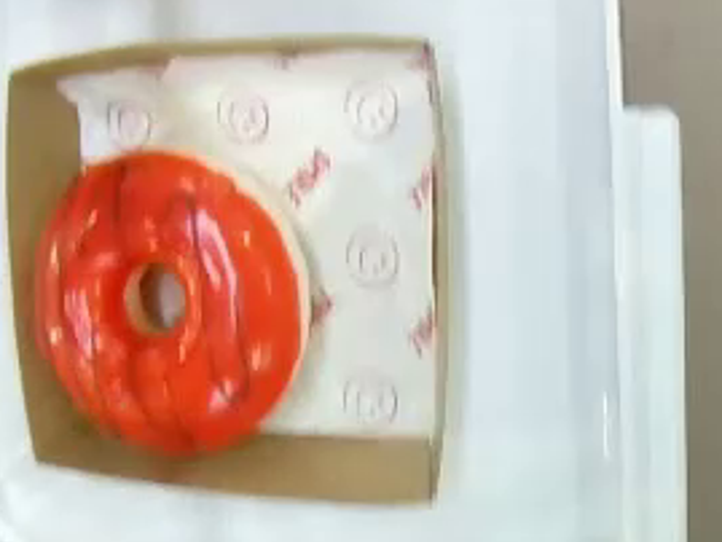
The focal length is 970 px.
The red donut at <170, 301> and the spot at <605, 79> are 14 centimetres apart.
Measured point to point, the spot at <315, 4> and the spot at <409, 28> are 3 centimetres apart.
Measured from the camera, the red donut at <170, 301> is 28 centimetres away.
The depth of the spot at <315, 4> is 27 centimetres.
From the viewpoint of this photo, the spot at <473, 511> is 28 centimetres away.
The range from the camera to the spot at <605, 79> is 27 centimetres.
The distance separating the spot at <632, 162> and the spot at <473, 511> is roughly 11 centimetres.
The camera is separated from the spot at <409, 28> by 27 centimetres.
